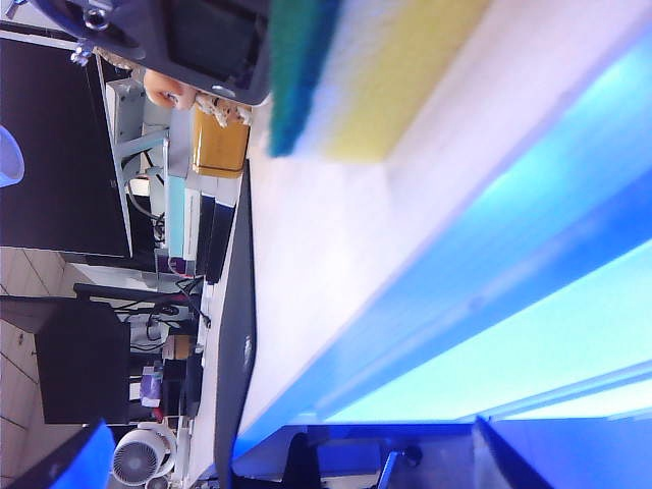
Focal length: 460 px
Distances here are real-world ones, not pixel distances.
Going straight from point (577, 277) to point (84, 156) covers 734 mm.
The Euclidean distance from point (165, 386) to point (58, 68) measures 1289 mm.
From the viewpoint of this photo, point (189, 236) is 763 mm away.
Between point (84, 156) and point (179, 344), the one that lies farther from the camera is point (179, 344).
In camera coordinates, point (165, 386) has a depth of 1617 mm.
